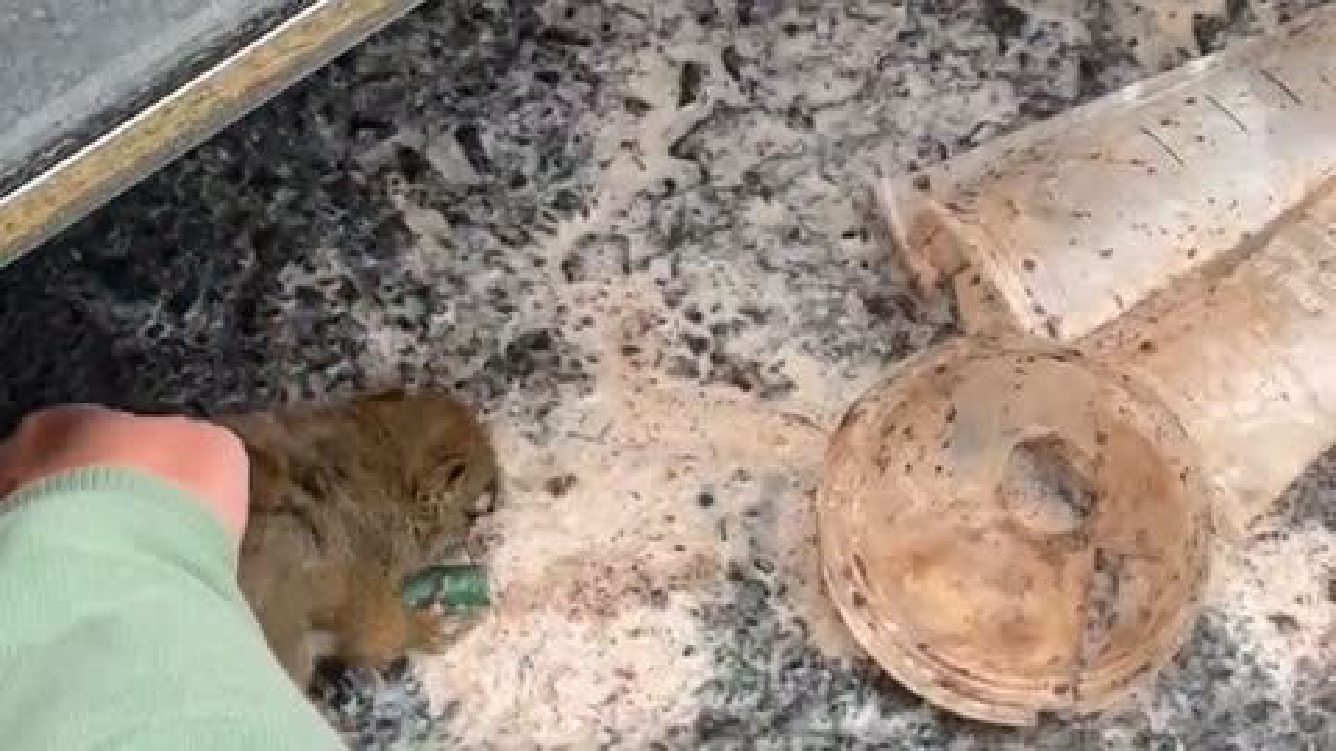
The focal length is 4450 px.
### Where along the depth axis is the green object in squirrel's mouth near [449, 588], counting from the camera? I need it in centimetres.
127.5 cm.

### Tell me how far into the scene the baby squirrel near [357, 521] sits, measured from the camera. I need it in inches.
49.4 in.

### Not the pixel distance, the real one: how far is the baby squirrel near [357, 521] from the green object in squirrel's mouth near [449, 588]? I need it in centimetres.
3.7 cm.

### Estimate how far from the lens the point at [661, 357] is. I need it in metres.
1.314 m.

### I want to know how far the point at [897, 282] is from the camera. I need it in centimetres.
132.6 cm.

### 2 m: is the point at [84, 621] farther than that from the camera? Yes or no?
No.

